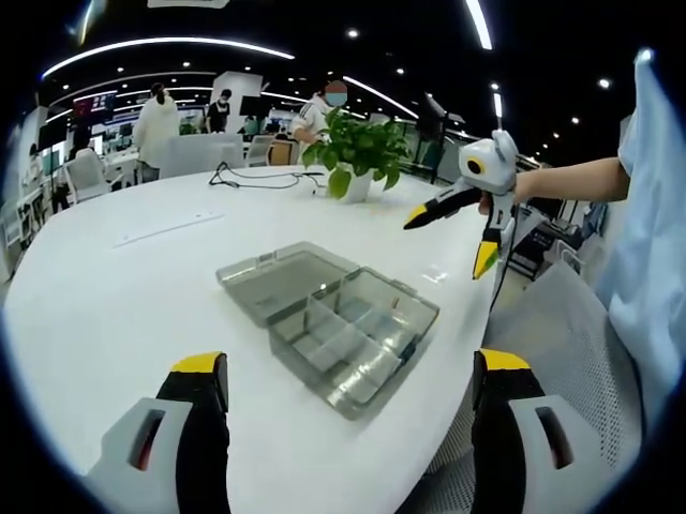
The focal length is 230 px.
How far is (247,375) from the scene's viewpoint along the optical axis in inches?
6.93

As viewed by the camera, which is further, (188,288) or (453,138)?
(453,138)

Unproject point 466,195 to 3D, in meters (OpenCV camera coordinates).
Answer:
(0.174, -0.089, 0.292)

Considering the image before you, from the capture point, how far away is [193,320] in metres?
0.210

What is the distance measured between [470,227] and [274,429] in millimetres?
887

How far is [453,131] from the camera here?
4.313 metres

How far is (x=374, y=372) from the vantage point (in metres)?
0.166

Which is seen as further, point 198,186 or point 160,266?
point 198,186

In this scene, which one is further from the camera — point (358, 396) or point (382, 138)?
point (382, 138)

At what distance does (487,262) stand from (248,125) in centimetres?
381.4

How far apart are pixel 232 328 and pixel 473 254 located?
58.2cm

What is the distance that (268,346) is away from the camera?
213 mm

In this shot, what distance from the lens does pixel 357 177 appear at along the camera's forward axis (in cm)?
67.4

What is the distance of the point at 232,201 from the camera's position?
565mm

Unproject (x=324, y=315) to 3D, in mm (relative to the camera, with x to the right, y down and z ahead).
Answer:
(-23, 58, 214)

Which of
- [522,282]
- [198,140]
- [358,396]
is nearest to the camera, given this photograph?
[358,396]

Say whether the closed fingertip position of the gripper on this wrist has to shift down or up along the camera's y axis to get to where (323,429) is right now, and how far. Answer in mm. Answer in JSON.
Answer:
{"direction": "down", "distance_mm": 87}

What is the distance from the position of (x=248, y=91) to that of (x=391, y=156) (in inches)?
208.39

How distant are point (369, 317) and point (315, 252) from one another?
0.146 metres

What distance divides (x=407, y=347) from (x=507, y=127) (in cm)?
580.9

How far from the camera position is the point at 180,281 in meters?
0.258

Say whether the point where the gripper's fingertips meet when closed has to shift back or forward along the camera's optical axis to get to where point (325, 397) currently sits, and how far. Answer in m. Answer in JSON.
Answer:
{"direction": "forward", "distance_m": 0.060}

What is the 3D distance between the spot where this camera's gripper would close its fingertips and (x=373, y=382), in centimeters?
5.9

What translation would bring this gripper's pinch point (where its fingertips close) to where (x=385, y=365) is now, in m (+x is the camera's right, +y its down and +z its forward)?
(0.027, 0.033, 0.055)

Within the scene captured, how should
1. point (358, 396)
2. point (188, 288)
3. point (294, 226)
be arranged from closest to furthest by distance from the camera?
1. point (358, 396)
2. point (188, 288)
3. point (294, 226)

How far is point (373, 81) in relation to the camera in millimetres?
3947

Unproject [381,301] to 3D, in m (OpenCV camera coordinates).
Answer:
(0.044, 0.061, 0.294)
